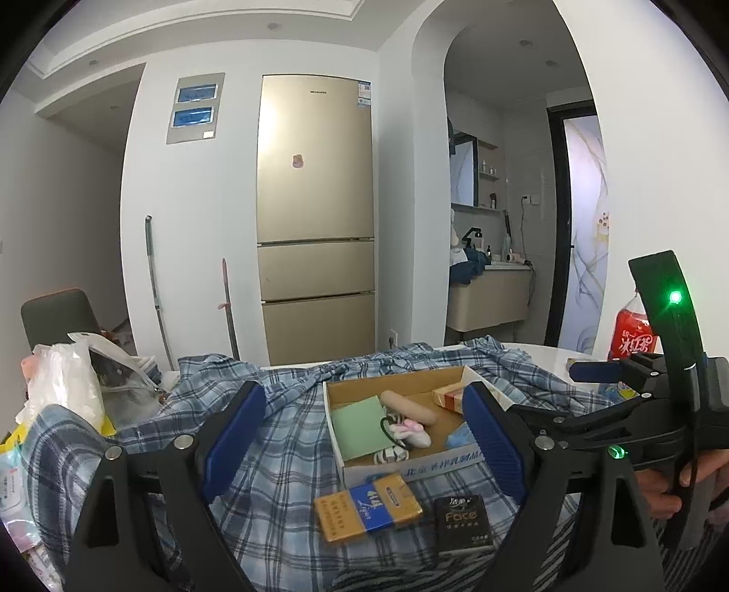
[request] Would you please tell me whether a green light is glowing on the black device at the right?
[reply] Yes, it is.
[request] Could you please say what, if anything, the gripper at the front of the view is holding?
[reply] The gripper isn't holding anything; its jaws are open and empty.
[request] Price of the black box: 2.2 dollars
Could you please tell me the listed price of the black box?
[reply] The black box is listed at 2.2 dollars.
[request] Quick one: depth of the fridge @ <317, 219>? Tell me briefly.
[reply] 1.15 metres, roughly.
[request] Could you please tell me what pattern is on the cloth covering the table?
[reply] The cloth has a plaid pattern.
